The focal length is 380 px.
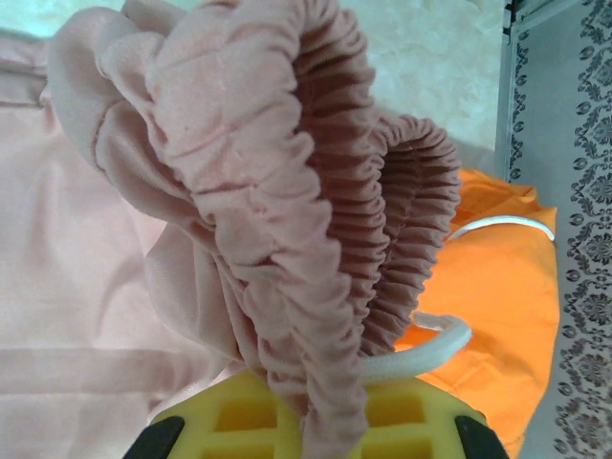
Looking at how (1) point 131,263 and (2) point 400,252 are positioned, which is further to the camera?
(1) point 131,263

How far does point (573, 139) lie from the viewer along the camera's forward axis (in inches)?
15.76

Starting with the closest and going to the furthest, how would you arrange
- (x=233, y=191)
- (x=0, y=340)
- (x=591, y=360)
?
1. (x=233, y=191)
2. (x=0, y=340)
3. (x=591, y=360)

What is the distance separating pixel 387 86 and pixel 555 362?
338 mm

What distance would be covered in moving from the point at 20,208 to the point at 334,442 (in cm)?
28.2

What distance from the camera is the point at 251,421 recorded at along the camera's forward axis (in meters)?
0.072

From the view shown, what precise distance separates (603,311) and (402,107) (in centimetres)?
27.6

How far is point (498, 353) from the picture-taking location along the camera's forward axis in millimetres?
317

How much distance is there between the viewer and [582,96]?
39.5cm

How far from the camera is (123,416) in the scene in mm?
272

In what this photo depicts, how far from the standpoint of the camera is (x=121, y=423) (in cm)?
27.2

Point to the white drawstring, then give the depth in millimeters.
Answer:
(432,348), 79 millimeters

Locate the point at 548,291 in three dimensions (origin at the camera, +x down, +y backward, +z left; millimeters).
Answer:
(50, -325, -211)

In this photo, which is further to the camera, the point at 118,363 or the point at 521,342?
the point at 521,342

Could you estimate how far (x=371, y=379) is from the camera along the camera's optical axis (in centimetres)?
7.3

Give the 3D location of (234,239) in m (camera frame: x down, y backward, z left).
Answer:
(0.001, -0.063, 0.012)

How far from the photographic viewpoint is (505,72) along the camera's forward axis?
17.45 inches
